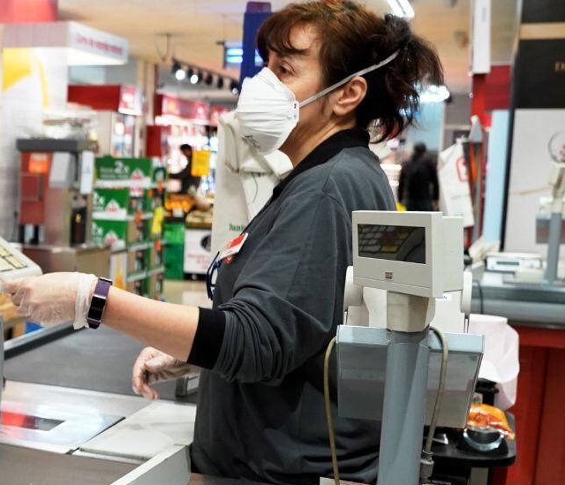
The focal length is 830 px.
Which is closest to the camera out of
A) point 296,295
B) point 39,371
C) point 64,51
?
point 296,295

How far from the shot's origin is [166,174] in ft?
42.1

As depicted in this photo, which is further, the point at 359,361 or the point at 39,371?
the point at 39,371

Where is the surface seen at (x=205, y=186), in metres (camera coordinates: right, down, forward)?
(-1.36, -0.98, 14.55)

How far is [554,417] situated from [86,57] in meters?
6.54

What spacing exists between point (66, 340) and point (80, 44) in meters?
5.44

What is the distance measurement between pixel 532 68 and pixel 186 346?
21.3 feet

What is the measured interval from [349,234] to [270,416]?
0.41 m

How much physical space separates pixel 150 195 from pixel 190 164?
3.96 meters

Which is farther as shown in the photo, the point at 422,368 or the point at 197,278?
the point at 197,278

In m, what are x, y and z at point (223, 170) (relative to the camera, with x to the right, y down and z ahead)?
(-0.21, -0.26, 2.99)

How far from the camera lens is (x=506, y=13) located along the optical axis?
39.5 ft

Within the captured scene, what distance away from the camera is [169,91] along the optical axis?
73.6ft

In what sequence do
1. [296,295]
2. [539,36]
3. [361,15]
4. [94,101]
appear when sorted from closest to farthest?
[296,295] < [361,15] < [539,36] < [94,101]

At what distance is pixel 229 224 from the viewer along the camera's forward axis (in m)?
3.04

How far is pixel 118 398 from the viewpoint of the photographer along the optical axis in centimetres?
249

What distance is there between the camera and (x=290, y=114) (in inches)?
71.4

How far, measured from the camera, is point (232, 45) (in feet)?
46.8

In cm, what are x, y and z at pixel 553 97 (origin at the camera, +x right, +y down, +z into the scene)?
(226, -121, 725)

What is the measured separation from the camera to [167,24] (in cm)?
1328

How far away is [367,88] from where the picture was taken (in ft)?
6.02

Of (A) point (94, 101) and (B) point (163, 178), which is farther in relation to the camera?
(A) point (94, 101)

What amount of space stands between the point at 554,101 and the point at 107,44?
4.42m
